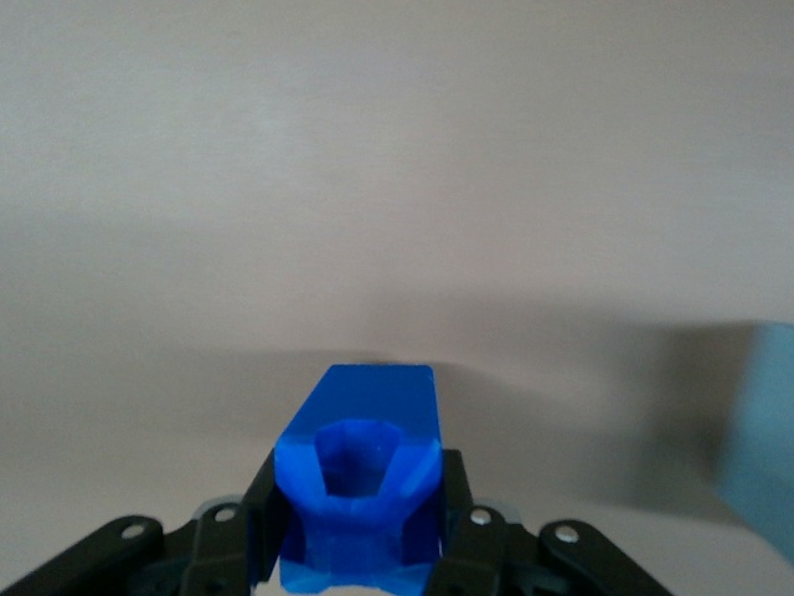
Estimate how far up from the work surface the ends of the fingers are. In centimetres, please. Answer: I'd estimate 8.4 cm.
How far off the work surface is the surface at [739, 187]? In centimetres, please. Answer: It's 0.0 cm up.
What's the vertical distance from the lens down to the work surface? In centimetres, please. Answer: The camera is at 22.8 cm.
